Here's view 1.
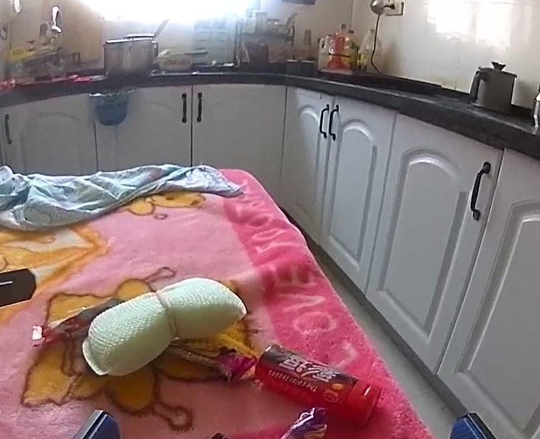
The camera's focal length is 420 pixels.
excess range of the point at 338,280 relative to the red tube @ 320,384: 128 cm
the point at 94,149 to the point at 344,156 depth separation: 23 cm
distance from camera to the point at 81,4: 178 cm
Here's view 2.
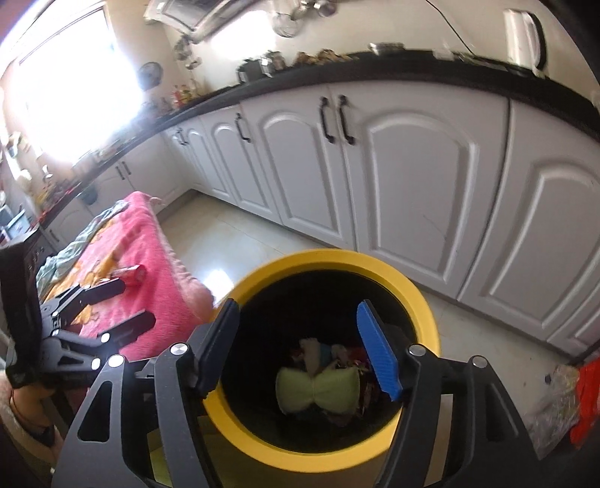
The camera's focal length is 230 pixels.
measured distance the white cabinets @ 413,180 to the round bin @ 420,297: 34 cm
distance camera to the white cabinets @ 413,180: 47 cm
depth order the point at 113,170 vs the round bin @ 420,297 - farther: The point at 113,170
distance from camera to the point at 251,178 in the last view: 100 cm
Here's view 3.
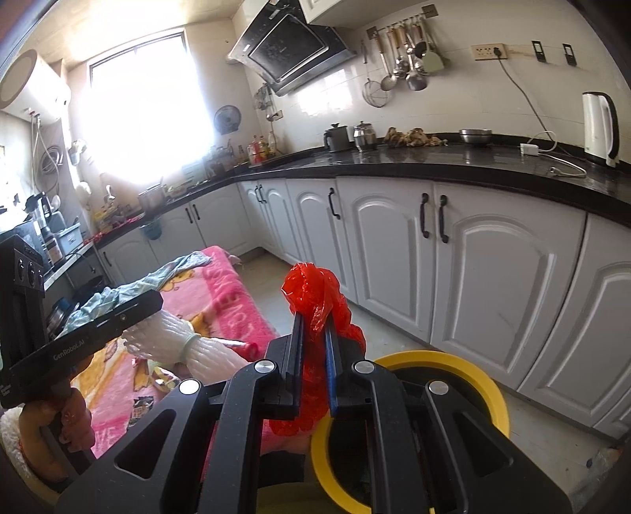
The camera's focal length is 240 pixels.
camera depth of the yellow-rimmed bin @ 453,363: 30 cm
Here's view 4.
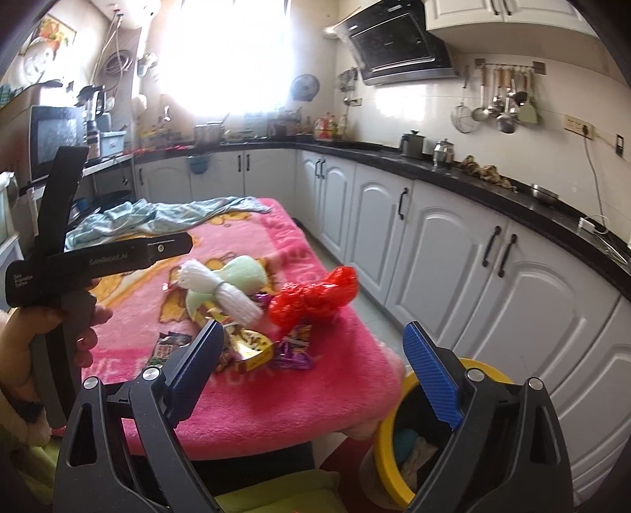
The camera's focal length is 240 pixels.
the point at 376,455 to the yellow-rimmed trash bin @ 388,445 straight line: 2 cm
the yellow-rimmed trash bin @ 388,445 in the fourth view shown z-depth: 21 cm
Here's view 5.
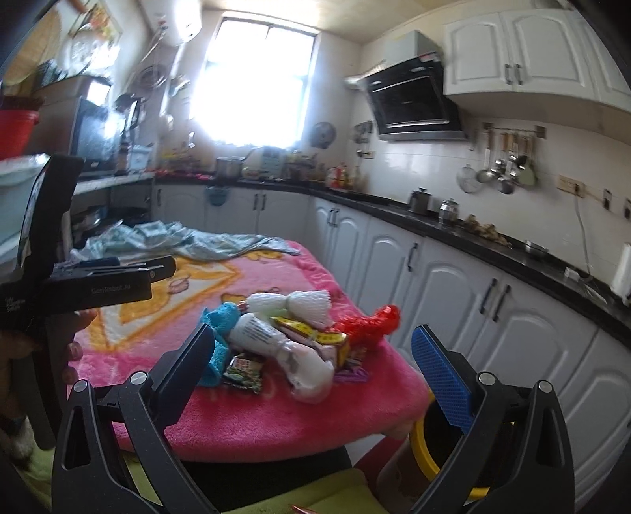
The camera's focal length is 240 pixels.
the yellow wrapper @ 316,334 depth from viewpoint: 35 cm
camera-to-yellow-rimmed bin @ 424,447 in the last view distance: 25 cm
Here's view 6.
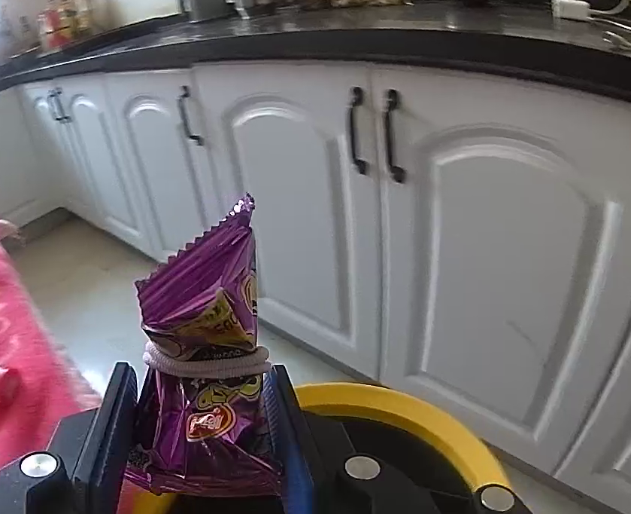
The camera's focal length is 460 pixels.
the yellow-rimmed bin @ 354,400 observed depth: 36 cm
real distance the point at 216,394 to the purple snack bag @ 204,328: 2 cm
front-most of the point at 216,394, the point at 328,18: The point at 216,394
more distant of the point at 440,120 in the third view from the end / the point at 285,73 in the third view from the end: The point at 285,73 in the third view from the end
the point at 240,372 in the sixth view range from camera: 11 cm
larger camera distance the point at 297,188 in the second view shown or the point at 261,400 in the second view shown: The point at 297,188 in the second view shown
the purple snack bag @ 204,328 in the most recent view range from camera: 10 cm
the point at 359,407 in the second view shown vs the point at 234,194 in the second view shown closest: The point at 359,407 in the second view shown
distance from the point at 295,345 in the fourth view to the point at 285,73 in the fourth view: 248 cm
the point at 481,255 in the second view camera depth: 43 cm
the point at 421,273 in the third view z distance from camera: 69 cm
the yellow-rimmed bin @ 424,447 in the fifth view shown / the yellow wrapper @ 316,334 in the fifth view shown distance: 25 cm
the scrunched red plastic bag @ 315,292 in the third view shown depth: 12 cm
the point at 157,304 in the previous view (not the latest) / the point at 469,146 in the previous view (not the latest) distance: 169 cm
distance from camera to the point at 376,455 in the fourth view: 21 cm
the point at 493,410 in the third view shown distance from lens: 21 cm
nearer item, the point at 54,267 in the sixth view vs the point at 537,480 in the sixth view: The point at 537,480 in the sixth view
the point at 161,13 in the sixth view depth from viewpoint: 158 cm
